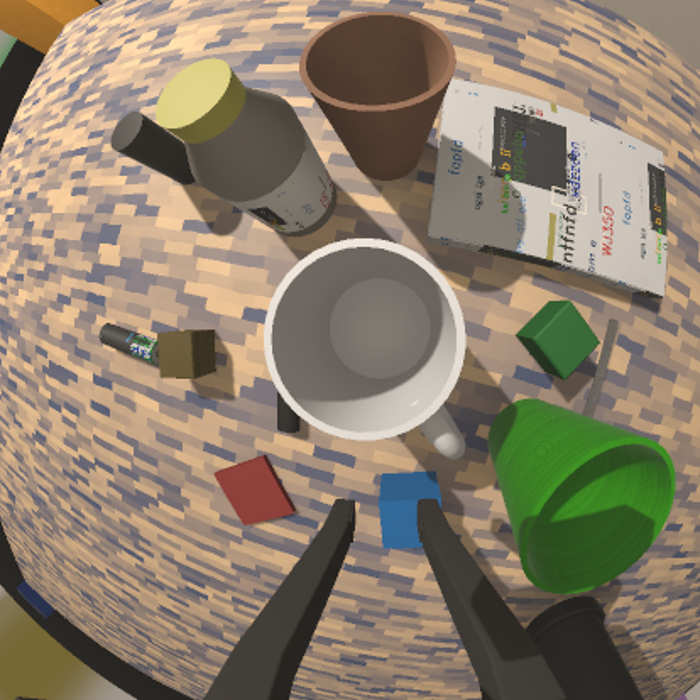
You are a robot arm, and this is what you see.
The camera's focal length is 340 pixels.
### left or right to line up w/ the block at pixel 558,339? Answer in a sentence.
Measured against the claw, the block at pixel 558,339 lies right.

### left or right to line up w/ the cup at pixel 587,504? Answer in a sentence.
Measured against the claw, the cup at pixel 587,504 lies right.

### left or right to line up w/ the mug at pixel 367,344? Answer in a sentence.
Measured against the claw, the mug at pixel 367,344 lies left.

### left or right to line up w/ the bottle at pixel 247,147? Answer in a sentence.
Measured against the claw, the bottle at pixel 247,147 lies left.

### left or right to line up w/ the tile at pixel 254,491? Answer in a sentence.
Measured against the claw, the tile at pixel 254,491 lies left.

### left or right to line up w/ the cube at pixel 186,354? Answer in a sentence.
Measured against the claw, the cube at pixel 186,354 lies left.

